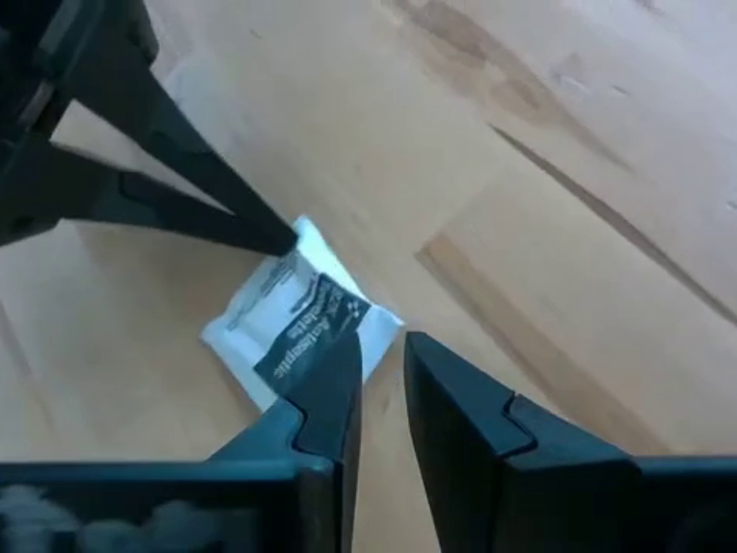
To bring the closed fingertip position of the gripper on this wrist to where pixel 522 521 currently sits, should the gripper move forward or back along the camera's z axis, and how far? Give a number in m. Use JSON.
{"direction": "back", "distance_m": 0.052}

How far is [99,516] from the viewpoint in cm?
3.3

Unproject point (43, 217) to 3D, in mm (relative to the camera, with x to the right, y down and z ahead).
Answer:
(-80, -15, 118)

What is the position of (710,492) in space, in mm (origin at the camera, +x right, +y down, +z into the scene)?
(24, 15, 36)

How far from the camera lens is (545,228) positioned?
13.9 centimetres

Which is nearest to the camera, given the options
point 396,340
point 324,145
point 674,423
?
point 674,423

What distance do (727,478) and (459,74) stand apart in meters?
0.146

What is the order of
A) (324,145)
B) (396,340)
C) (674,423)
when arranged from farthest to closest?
(324,145) → (396,340) → (674,423)

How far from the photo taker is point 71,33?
111mm

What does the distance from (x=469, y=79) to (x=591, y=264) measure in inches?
2.72

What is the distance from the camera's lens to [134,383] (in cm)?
16.4

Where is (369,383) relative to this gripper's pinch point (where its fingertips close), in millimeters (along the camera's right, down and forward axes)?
(-5, 12, 33)

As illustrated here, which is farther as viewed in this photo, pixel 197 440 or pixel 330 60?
pixel 330 60

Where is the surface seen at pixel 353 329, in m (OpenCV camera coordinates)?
(-0.004, 0.015, 0.141)

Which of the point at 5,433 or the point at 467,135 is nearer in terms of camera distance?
the point at 467,135

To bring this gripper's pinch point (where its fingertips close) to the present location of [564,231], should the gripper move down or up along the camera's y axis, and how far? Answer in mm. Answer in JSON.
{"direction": "up", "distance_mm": 30}

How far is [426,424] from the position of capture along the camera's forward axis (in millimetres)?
91

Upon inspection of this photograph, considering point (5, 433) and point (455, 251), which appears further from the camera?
point (5, 433)

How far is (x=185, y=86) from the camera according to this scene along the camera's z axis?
0.193 meters

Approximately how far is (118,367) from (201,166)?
0.262ft

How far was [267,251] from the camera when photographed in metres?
0.153

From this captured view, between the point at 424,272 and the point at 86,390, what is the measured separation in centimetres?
12.4

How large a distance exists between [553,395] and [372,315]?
0.051 m

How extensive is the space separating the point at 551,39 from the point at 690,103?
0.043 m

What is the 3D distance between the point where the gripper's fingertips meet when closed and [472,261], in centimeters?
4.7

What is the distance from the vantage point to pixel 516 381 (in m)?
0.132

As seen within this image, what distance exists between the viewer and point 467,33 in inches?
6.37
